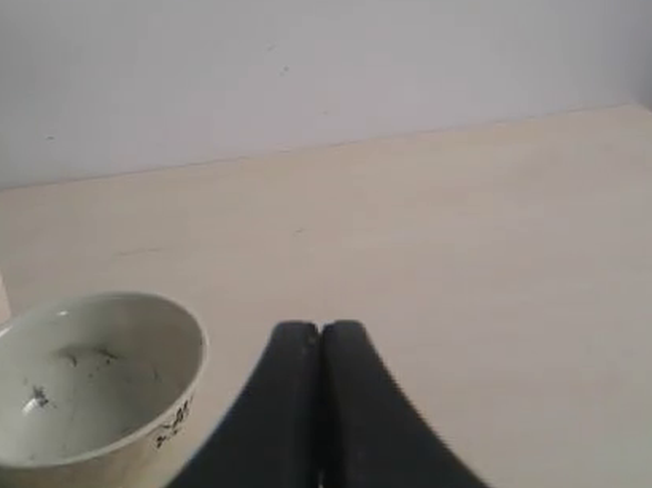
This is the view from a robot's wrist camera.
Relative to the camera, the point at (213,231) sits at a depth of 60 centimetres.
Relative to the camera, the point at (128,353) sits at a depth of 44 centimetres.
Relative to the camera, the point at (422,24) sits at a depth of 66 centimetres.
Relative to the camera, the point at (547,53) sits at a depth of 70 centimetres.
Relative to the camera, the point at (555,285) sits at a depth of 51 centimetres.
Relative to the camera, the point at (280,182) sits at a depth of 66 centimetres.
